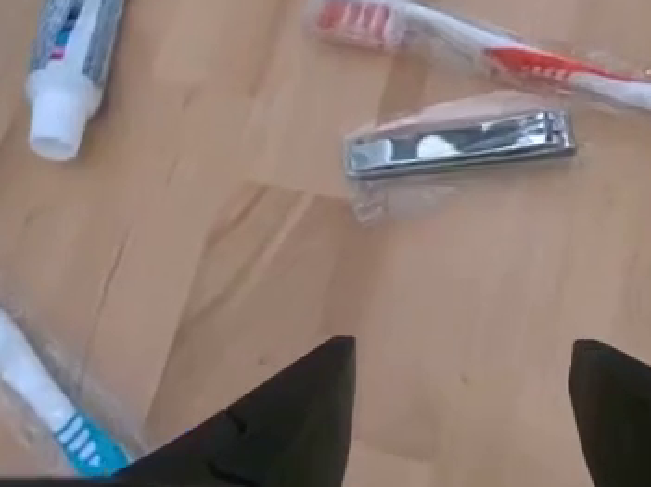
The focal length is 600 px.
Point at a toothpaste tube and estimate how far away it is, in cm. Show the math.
Location: (80, 41)
Opposite edges: (35, 38), (111, 56)
Apparent size = √((111 - 35)² + (56 - 38)²) = 78 px
Physical size ≈ 2.8 cm
Depth = focal length × physical size / apparent size = 600 × 2.8 / 78 = 21.5 cm
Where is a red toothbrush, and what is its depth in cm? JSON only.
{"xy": [535, 58], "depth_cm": 21.7}
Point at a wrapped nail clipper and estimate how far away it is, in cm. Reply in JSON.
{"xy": [460, 141], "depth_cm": 20.4}
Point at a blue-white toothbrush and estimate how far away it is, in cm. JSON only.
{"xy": [25, 382], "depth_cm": 18.6}
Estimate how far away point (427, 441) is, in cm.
18.3
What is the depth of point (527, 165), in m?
0.21
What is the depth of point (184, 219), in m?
0.21
